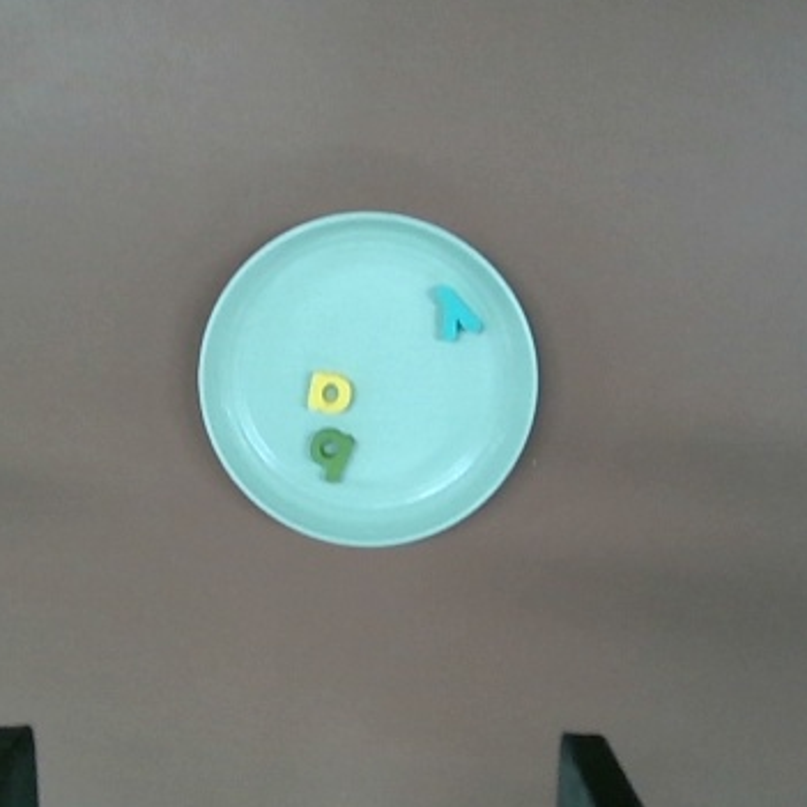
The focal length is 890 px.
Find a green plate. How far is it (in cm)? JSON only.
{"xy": [417, 463], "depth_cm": 55.5}
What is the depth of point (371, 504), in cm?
56.1
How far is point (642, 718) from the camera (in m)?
0.592
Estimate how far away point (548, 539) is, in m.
0.566
